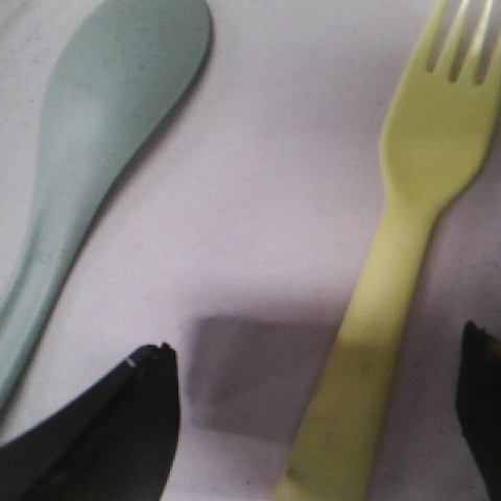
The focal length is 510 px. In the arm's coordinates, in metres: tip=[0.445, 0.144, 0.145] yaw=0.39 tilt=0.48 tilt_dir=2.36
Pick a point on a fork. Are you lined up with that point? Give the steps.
Fork: at (442, 114)
Spot straight below the gripper: (326, 371)
Error right in the image: about 0.030 m
Error up in the image: about 0.062 m
Image right, in the arm's axes = (cos(yaw), sin(yaw)) = (cos(0.39), sin(0.39)) = (0.925, 0.380)
Image up, in the arm's axes = (-sin(yaw), cos(yaw)) = (-0.380, 0.925)
Move = error right * image right + error up * image up = 0.030 * (0.925, 0.380) + 0.062 * (-0.380, 0.925) = (0.004, 0.069) m
Goal = tip + move = (0.445, 0.144) + (0.004, 0.069) = (0.449, 0.213) m
Length of the move = sqrt(0.004^2 + 0.069^2) = 0.069 m
Lined up (within 0.02 m)? 0.069 >= 0.02, so no
